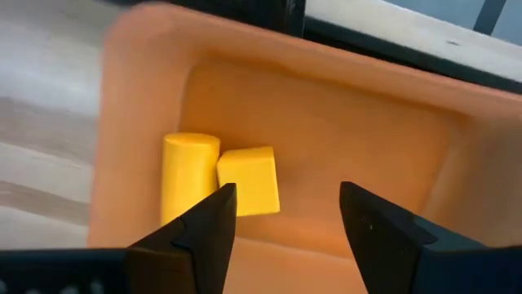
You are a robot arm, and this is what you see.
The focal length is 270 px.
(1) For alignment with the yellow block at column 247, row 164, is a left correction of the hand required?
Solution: yes
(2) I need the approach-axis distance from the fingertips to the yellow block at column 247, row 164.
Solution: 3 cm
